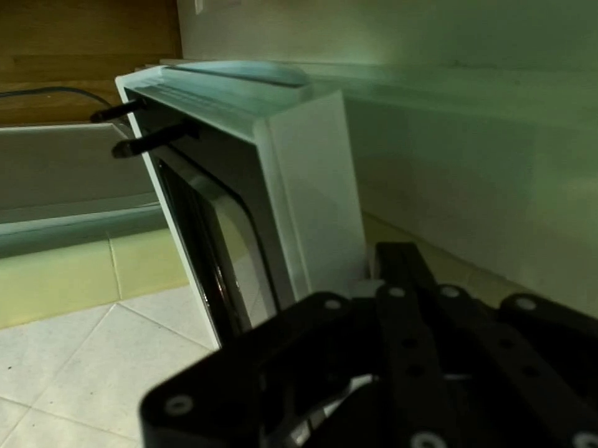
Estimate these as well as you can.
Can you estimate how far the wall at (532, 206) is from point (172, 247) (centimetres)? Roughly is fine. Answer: 29 centimeters
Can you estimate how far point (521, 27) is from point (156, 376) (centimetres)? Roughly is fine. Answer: 41 centimeters
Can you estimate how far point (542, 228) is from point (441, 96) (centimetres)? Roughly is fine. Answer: 11 centimeters
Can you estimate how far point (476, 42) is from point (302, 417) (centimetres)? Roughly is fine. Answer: 28 centimeters
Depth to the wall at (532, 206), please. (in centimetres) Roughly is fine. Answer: 24 centimeters
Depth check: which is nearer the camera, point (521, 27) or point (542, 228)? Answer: Point (542, 228)
